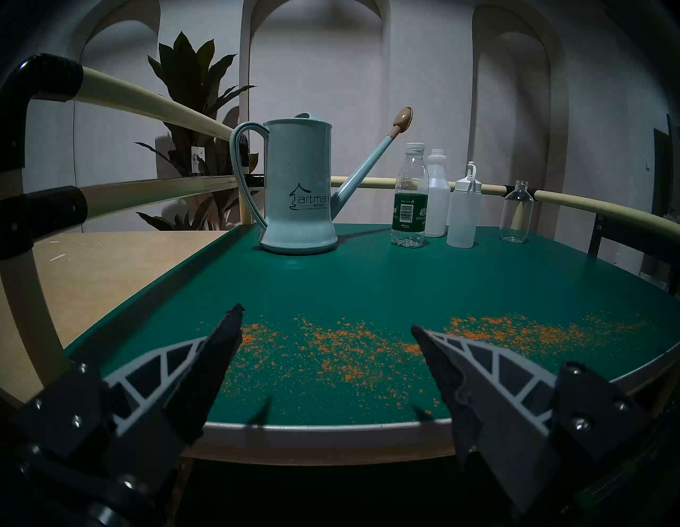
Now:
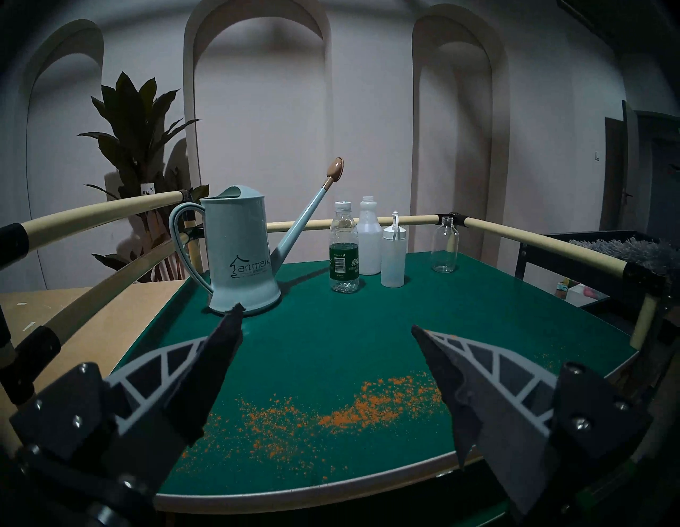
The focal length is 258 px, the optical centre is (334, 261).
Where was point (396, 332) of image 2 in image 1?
[477, 282]
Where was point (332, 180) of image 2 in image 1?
[399, 129]
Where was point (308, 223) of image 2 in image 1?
[369, 176]
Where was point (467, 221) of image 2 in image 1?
[537, 194]
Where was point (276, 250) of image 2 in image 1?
[336, 194]
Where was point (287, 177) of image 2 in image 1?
[335, 154]
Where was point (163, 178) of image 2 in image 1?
[214, 144]
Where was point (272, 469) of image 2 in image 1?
[350, 395]
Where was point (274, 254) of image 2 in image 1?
[333, 197]
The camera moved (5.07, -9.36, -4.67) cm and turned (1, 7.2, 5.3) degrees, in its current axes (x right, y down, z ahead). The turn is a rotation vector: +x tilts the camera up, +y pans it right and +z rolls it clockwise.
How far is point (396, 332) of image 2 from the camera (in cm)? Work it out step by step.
In image 1: (477, 282)
Lens distortion: small
With the camera's turn undone = (477, 282) rotated by (-1, -7.2, -5.3) degrees = (439, 274)
Disparity in y = 274 - 332 = -58 px
Pixels from centre = 274 - 261 = 13 px
Depth = (focal length * move down - pixels from centre * move ahead) / disparity = (258 * (-9.36) - 13 * (-4.67)) / (-58) = (-2414.88 - (-60.71)) / (-58) = -2354.17 / (-58) = 40.6 cm
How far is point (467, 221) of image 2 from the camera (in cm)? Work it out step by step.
In image 1: (537, 194)
Lens distortion: too large to triangulate
Estimated depth: about 71.7 cm
